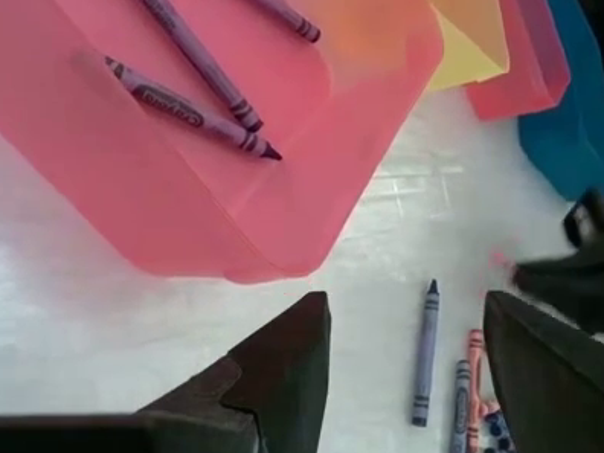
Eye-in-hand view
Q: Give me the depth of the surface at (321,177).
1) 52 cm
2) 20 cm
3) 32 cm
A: 2
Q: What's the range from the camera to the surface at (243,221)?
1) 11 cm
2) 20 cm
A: 2
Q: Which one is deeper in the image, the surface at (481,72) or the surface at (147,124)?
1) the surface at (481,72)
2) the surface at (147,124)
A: 1
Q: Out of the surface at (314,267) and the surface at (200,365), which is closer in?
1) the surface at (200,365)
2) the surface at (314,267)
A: 2
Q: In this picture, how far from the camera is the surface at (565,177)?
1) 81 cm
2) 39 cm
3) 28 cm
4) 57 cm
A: 4
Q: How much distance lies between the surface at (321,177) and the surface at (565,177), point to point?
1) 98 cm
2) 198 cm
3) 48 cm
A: 3
